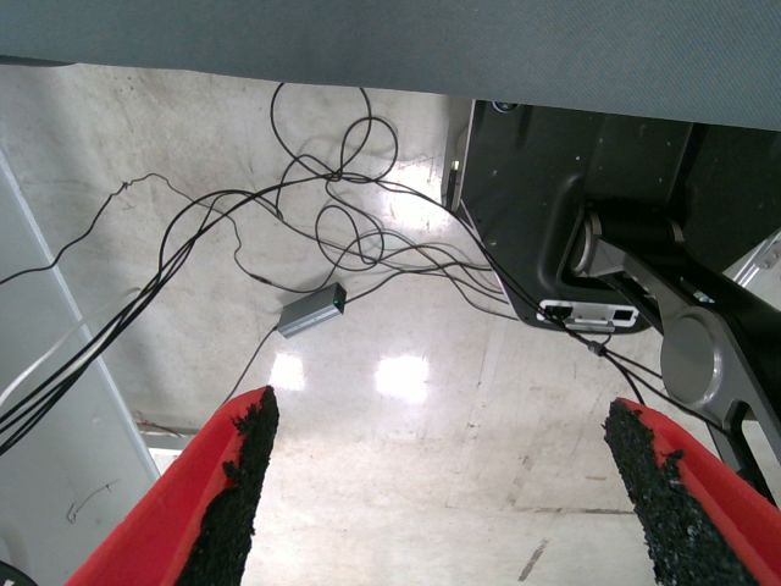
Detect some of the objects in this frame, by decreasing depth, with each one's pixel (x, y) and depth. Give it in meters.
1. small grey metal box: [299, 315], 1.356 m
2. grey fabric panel: [716, 61], 0.178 m

